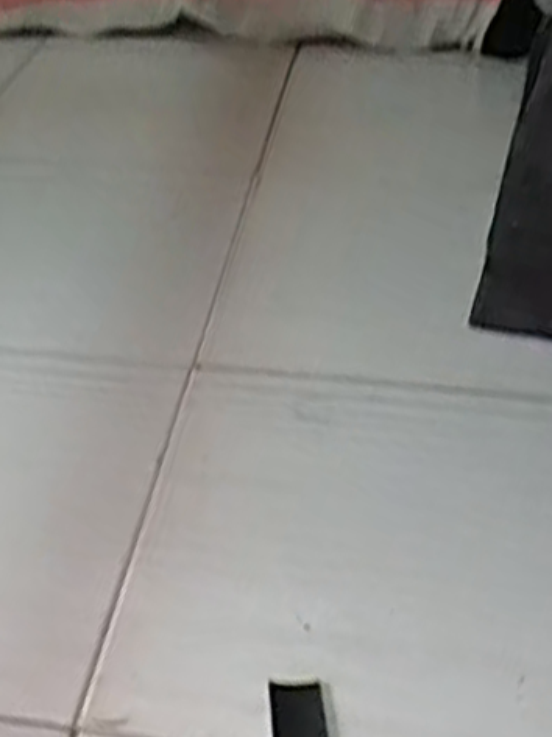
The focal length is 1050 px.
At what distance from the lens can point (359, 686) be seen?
0.68 meters

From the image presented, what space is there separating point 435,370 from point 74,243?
0.50 meters

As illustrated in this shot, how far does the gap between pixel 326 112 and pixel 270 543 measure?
758 mm

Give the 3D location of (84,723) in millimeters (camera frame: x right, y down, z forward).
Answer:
(-122, 227, 653)

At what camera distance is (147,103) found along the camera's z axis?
1.62 m

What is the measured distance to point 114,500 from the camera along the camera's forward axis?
2.710 ft

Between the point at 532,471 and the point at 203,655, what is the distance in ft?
1.08

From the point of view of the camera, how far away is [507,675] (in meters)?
0.69

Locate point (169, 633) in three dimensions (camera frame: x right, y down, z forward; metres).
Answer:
(-0.074, 0.184, 0.715)

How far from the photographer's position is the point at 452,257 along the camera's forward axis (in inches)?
46.56

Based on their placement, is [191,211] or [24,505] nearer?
[24,505]

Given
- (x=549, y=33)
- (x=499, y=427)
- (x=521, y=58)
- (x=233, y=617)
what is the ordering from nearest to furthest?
(x=233, y=617), (x=499, y=427), (x=549, y=33), (x=521, y=58)

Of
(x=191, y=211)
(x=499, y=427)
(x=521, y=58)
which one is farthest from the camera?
(x=521, y=58)

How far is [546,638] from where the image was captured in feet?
2.37

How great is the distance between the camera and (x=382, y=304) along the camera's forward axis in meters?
1.09

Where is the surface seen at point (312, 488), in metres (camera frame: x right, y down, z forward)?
(0.029, 0.097, 0.847)

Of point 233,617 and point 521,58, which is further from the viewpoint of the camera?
point 521,58

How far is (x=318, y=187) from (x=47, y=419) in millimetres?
546

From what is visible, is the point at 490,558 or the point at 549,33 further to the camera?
the point at 549,33

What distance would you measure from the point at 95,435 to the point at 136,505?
3.76 inches

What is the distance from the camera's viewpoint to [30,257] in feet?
4.06

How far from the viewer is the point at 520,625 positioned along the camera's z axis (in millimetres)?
731

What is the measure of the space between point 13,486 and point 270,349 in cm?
27.4
